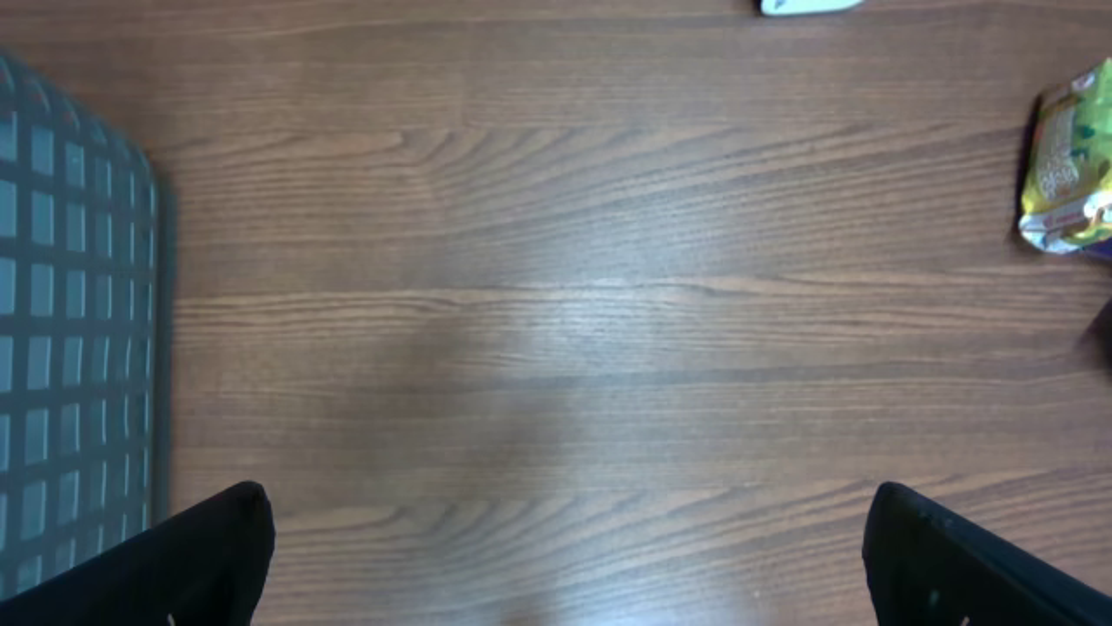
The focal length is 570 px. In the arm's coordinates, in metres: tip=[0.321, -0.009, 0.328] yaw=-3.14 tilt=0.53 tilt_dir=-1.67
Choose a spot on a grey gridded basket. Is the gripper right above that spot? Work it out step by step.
Grey gridded basket: at (82, 211)
Where the gripper would land: (527, 389)
Gap right in the image: about -0.260 m
Gap up in the image: about 0.105 m
Image right, in the arm's axes = (cos(yaw), sin(yaw)) = (cos(-3.14), sin(-3.14)) = (-1.000, -0.002)
Image up, in the arm's axes = (-sin(yaw), cos(yaw)) = (0.002, -1.000)
Move = gap right * image right + gap up * image up = -0.260 * (-1.000, -0.002) + 0.105 * (0.002, -1.000) = (0.260, -0.104) m
New position = tip + move = (0.321, -0.009) + (0.260, -0.104) = (0.581, -0.113) m
Distance to move = sqrt(0.260^2 + (-0.104)^2) = 0.280 m
Lined up (within 0.02 m)? 0.280 >= 0.02, so no
